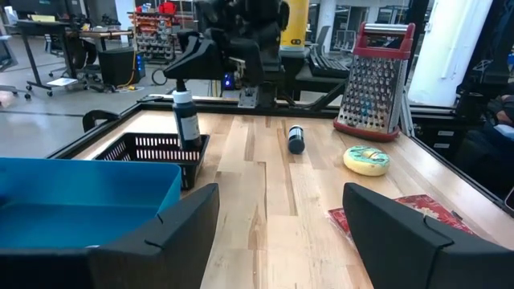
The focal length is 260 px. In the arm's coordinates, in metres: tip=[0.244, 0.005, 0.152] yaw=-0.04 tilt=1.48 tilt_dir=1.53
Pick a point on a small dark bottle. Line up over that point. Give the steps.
Small dark bottle: pixel (187, 121)
Going straight down, the gripper lands: below the picture
Error right in the picture ≈ -0.117 m
Error up in the picture ≈ 0.280 m
Picture right, in the arm's axes = (cos(yaw), sin(yaw)) = (cos(-0.04), sin(-0.04)) = (0.999, -0.040)
Picture up, in the arm's axes = (-sin(yaw), cos(yaw)) = (0.040, 0.999)
Move = error right × picture right + error up × picture up = -0.117 × (0.999, -0.040) + 0.280 × (0.040, 0.999) = (-0.106, 0.284) m
Goal = tip + move = (0.244, 0.005) + (-0.106, 0.284) = (0.138, 0.289) m
Length of the move = √((-0.106)² + 0.284²) = 0.303 m
Lined up before moving (within 0.02 m)? 0.303 ≥ 0.02, so no
